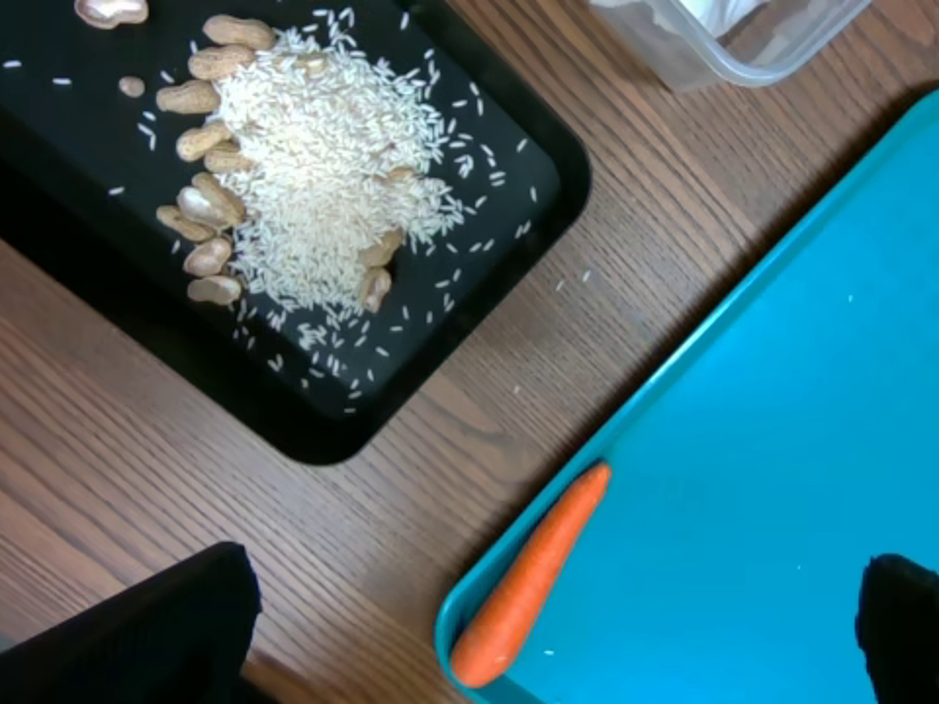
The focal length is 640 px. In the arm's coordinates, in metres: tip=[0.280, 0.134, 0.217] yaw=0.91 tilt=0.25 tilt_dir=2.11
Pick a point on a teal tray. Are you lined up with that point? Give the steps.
Teal tray: pixel (916, 401)
Spot straight below the gripper: (515, 322)
Error right in the image: about 0.215 m
Error up in the image: about -0.044 m
Image right, in the arm's axes = (cos(yaw), sin(yaw)) = (cos(0.91), sin(0.91)) = (0.614, 0.790)
Image up, in the arm's axes = (-sin(yaw), cos(yaw)) = (-0.790, 0.614)
Move = error right * image right + error up * image up = 0.215 * (0.614, 0.790) + (-0.044) * (-0.790, 0.614) = (0.167, 0.143) m
New position = tip + move = (0.280, 0.134) + (0.167, 0.143) = (0.447, 0.277) m
Length of the move = sqrt(0.167^2 + 0.143^2) = 0.220 m
Lined up (within 0.02 m)? 0.220 >= 0.02, so no
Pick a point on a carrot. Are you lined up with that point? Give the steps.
Carrot: pixel (493, 636)
Spot straight below the gripper: (515, 322)
Error right in the image: about -0.012 m
Error up in the image: about -0.157 m
Image right, in the arm's axes = (cos(yaw), sin(yaw)) = (cos(0.91), sin(0.91)) = (0.614, 0.790)
Image up, in the arm's axes = (-sin(yaw), cos(yaw)) = (-0.790, 0.614)
Move = error right * image right + error up * image up = -0.012 * (0.614, 0.790) + (-0.157) * (-0.790, 0.614) = (0.117, -0.106) m
New position = tip + move = (0.280, 0.134) + (0.117, -0.106) = (0.397, 0.028) m
Length of the move = sqrt(0.117^2 + (-0.106)^2) = 0.158 m
Lined up (within 0.02 m)? 0.158 >= 0.02, so no
